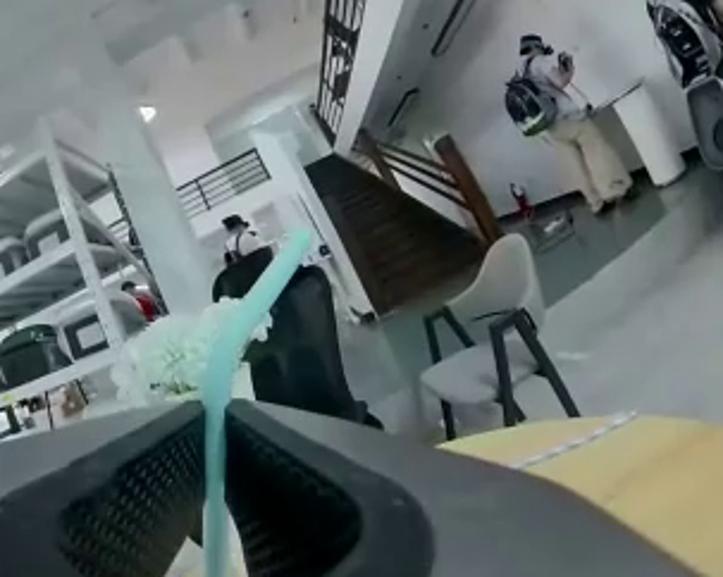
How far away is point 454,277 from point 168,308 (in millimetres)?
3113

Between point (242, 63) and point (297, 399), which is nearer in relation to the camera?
point (297, 399)

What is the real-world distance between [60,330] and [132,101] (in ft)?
4.177

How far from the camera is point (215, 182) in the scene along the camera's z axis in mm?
6957

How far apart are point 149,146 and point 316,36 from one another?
7.404m

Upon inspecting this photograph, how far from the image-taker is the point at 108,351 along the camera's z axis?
105.0 centimetres

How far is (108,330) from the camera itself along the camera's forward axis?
1018mm

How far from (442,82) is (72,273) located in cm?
527.9

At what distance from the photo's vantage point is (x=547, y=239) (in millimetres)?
3482

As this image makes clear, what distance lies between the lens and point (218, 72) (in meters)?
6.511

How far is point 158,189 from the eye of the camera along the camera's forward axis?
1.467 metres

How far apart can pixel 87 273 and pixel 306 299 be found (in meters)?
0.768

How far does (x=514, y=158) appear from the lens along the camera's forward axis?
15.326ft

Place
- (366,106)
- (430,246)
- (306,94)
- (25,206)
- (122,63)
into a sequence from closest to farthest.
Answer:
(25,206)
(122,63)
(430,246)
(366,106)
(306,94)

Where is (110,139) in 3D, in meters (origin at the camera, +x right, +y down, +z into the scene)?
(-1.226, -0.749, 1.400)

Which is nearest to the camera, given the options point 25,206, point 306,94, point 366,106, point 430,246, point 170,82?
point 25,206

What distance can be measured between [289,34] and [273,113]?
1919mm

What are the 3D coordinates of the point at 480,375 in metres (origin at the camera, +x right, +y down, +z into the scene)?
(0.408, 0.294, 1.299)

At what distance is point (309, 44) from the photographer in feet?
22.957

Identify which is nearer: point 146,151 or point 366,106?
point 146,151

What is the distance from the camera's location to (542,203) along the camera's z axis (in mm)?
4700

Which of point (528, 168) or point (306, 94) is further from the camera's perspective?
point (306, 94)

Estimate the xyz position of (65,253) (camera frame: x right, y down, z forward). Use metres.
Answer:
(-1.021, -0.089, 0.973)
